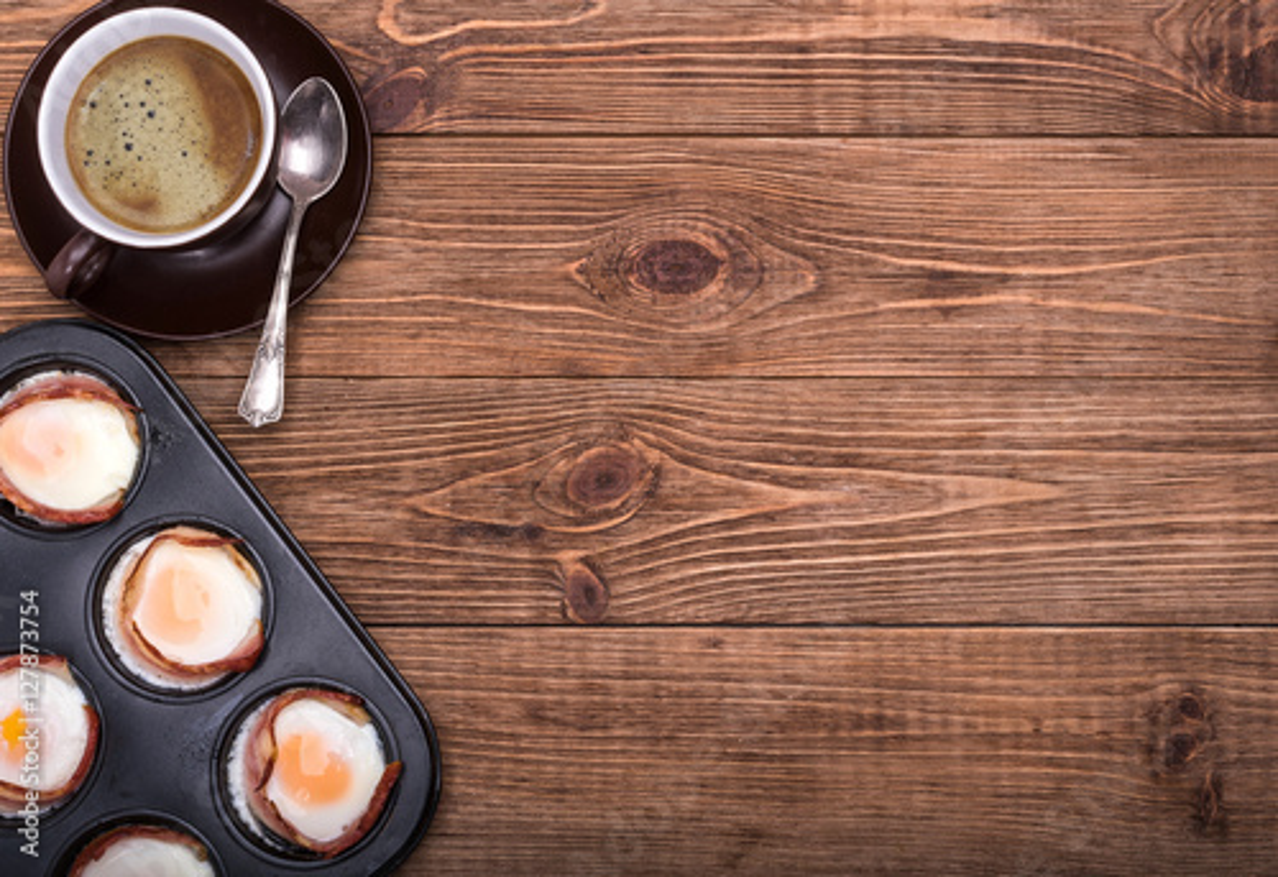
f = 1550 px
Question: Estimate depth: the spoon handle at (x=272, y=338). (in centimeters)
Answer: Close to 58.5 centimeters.

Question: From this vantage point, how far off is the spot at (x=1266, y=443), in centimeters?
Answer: Its depth is about 62.0 centimeters.

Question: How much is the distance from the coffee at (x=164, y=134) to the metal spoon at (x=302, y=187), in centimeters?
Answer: Around 5.4 centimeters, point to point.

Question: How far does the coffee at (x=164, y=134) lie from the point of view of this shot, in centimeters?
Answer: About 57.9 centimeters.

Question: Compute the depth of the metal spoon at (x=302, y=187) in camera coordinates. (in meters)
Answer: Depth: 0.587 meters.

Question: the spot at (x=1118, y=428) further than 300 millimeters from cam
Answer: Yes.

